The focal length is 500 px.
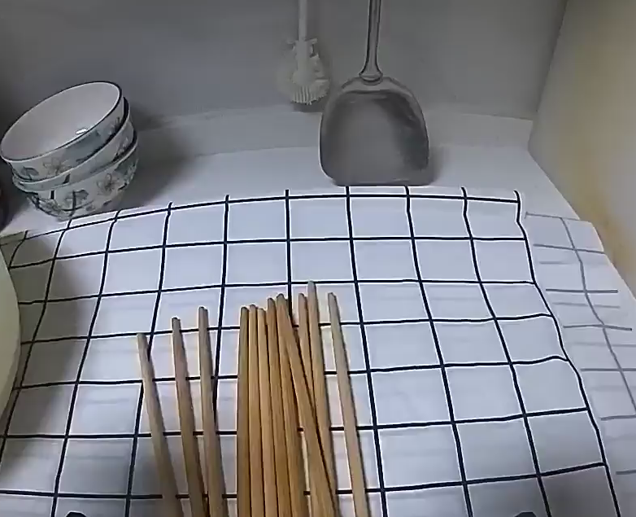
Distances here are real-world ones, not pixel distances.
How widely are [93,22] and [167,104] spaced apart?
116 mm

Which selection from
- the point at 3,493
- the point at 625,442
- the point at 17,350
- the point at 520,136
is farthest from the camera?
the point at 520,136

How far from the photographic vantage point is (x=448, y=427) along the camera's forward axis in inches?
10.82

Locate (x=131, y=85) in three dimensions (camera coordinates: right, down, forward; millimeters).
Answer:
(-175, -178, 448)

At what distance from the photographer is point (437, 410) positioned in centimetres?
28.3

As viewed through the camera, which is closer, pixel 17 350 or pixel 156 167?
pixel 17 350

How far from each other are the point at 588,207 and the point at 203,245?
345mm

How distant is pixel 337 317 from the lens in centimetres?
33.4

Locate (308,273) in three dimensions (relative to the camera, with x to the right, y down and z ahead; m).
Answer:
(-0.007, 0.011, 0.368)

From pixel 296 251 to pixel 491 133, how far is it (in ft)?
0.93

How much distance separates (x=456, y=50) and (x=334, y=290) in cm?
28.7

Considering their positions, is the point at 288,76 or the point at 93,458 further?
the point at 288,76

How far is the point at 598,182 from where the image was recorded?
0.41 meters

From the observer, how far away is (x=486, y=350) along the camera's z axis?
31.5cm

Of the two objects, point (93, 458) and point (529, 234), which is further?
point (529, 234)

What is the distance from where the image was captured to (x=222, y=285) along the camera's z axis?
35.8cm

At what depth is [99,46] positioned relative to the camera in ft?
1.36

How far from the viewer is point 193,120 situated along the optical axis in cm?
48.3

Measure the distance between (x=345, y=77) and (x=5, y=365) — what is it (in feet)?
1.25

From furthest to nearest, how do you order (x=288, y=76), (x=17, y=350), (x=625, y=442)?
1. (x=288, y=76)
2. (x=17, y=350)
3. (x=625, y=442)

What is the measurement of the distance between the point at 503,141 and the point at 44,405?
1.658 feet

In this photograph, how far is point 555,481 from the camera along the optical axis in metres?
0.25

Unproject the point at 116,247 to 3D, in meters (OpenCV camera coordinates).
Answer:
(-0.157, -0.015, 0.376)
